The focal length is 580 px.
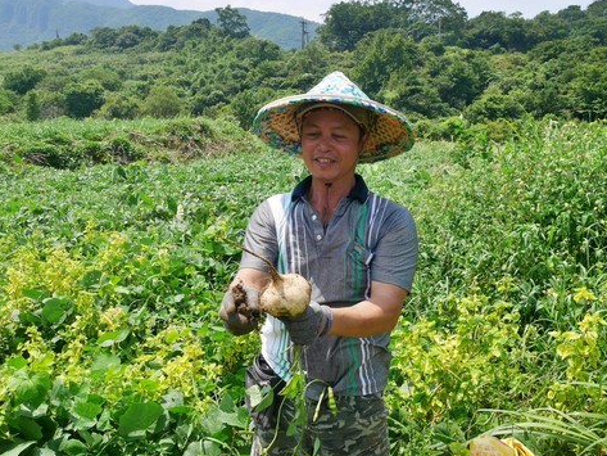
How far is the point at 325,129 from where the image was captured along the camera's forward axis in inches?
66.0

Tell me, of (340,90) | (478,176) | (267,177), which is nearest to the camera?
(340,90)

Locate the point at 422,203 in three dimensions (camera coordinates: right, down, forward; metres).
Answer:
(1.06, -0.22, 5.15)

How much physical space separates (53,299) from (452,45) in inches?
2882

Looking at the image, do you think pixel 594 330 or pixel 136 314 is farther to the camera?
pixel 136 314

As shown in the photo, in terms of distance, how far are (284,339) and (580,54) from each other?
46894 millimetres

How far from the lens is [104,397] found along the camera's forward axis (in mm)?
2058

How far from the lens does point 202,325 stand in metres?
2.99

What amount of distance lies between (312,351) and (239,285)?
39 cm

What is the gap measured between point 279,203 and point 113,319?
1484 millimetres

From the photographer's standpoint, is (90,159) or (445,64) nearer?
(90,159)

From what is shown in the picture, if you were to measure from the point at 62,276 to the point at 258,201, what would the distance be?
9.77 feet

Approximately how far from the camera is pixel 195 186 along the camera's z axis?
24.3ft

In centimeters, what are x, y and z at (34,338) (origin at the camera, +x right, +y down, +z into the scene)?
(-123, 50, 267)

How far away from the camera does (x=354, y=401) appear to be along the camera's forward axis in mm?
1668

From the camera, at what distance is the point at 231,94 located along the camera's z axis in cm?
4812

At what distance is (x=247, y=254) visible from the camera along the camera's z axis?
5.62 feet

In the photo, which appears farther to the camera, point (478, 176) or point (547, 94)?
point (547, 94)

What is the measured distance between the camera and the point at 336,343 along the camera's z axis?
166cm

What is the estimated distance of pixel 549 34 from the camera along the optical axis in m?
66.3

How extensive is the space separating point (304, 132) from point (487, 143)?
4709 mm

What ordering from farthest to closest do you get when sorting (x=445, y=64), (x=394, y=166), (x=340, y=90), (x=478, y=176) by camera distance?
(x=445, y=64) → (x=394, y=166) → (x=478, y=176) → (x=340, y=90)

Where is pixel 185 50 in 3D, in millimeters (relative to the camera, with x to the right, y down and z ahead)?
(-14399, -21618, 71791)
